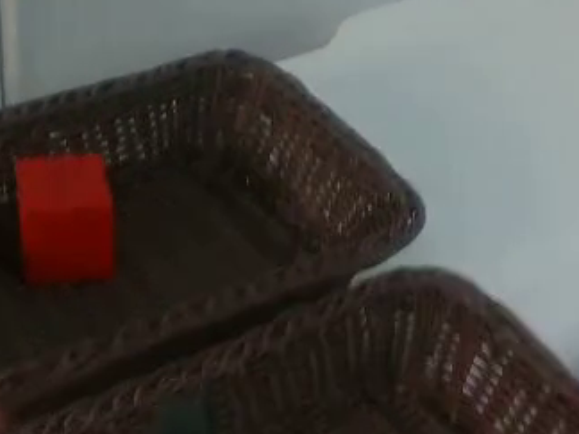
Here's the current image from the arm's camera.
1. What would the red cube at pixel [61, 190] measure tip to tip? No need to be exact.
3 in.
